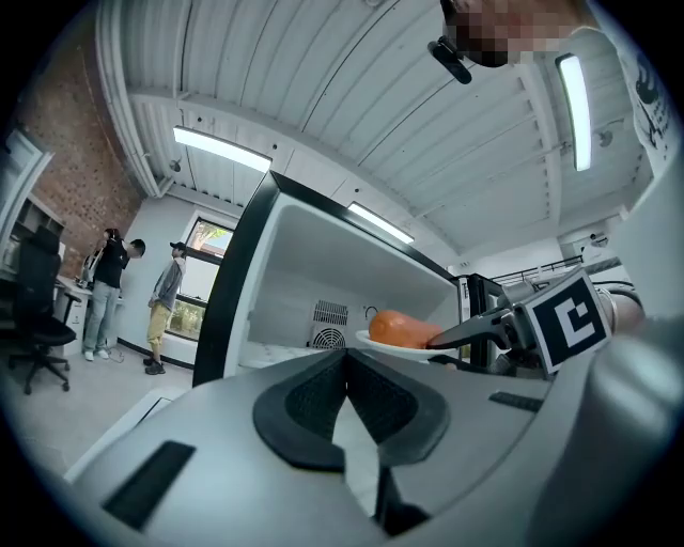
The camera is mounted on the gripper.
Point to a plate. If something is missing from the image, reply None.
=> (403, 350)
Which object lies further away from the lens, the spot at (406, 342) or the spot at (345, 392)?
=> spot at (406, 342)
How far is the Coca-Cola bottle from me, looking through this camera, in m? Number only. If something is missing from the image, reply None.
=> None
